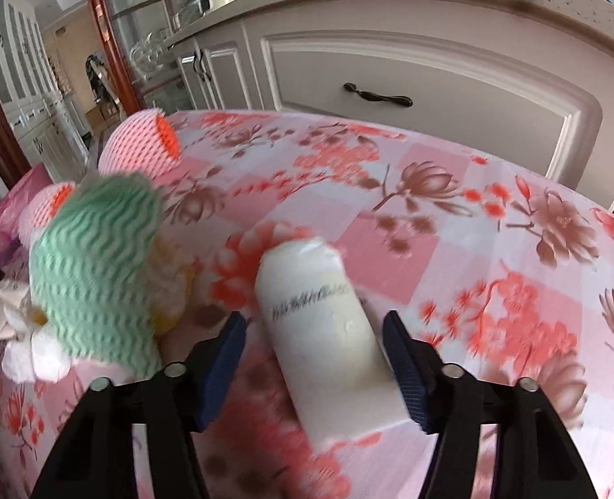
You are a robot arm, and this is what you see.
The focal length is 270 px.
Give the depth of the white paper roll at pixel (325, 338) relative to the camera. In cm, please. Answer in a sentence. From where the picture was taken, the white paper roll at pixel (325, 338) is about 10.4 centimeters away.
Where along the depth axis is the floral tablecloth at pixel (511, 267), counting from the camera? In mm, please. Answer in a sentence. In this image, the depth of the floral tablecloth at pixel (511, 267) is roughly 133 millimeters.
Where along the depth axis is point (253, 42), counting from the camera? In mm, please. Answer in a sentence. The camera sees point (253, 42) at a depth of 484 millimeters.
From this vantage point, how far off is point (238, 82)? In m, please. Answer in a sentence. Point (238, 82) sits 0.656 meters from the camera.
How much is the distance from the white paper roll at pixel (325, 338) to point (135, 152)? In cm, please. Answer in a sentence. The estimated distance from point (135, 152) to the white paper roll at pixel (325, 338) is 26.6 centimeters.
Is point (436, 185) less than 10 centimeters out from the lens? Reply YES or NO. NO
